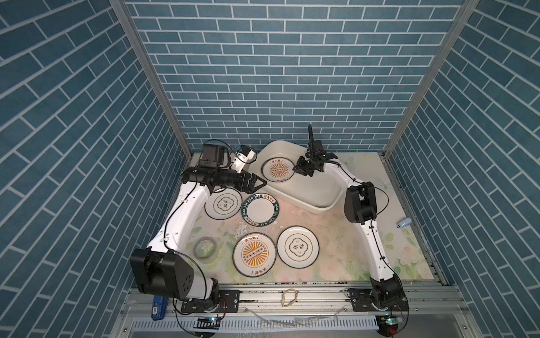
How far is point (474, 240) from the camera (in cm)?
70.8
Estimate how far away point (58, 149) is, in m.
0.520
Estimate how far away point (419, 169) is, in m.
0.993
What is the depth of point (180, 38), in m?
0.801
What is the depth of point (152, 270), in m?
0.447
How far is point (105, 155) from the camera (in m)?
0.664
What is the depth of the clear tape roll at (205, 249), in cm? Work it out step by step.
Opposite edges: (196, 240), (214, 258)
True span ≈ 10.6 cm
Span in pixels = √((214 - 196)² + (258 - 240)²) = 25 px
Focal length ≈ 210 px
Distance = focal length × true span / span in pixels = 210 × 10.6 / 25 = 89.0 cm
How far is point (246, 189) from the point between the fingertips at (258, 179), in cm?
9.5
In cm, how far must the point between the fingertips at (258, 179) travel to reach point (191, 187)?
28.7
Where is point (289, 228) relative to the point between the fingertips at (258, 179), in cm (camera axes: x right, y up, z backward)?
12.1, -22.2, -14.7
